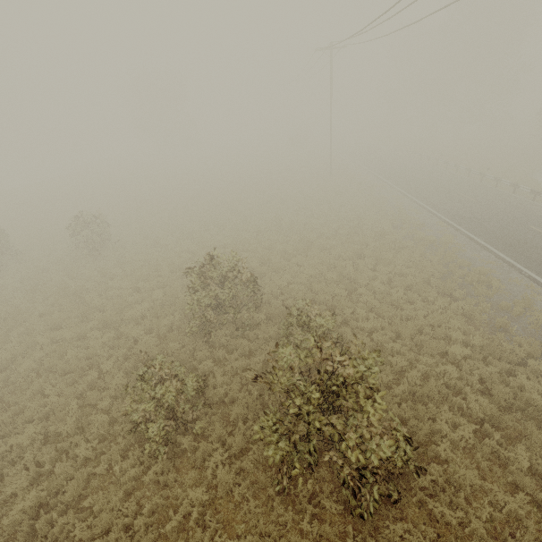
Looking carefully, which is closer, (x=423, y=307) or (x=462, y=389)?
(x=462, y=389)

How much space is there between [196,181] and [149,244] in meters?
18.9

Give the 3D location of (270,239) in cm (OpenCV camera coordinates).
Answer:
(-2, -208, 1879)

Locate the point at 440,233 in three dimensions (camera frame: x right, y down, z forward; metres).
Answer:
(10.61, -2.32, 17.78)

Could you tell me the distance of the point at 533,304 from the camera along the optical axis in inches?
437

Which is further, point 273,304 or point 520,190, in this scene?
point 520,190

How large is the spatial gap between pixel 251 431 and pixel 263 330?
4130mm

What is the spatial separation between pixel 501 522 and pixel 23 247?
28.6m

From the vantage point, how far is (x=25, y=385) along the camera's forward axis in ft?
32.2

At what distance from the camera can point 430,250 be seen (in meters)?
16.0

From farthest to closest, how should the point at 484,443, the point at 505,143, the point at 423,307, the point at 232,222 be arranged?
the point at 505,143
the point at 232,222
the point at 423,307
the point at 484,443

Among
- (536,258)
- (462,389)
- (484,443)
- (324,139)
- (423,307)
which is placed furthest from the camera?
(324,139)

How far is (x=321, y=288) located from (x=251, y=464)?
7.82 meters

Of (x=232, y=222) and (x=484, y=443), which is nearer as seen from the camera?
(x=484, y=443)

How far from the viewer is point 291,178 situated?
33417mm

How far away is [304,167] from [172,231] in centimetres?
2346

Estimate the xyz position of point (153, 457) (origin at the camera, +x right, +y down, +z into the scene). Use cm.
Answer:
(-309, 490, 752)

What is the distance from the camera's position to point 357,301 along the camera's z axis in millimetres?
12906

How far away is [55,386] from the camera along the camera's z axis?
10.3m

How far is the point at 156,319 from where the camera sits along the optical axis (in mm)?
12688

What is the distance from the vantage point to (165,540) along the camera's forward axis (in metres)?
6.25

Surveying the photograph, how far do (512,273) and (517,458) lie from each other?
380 inches
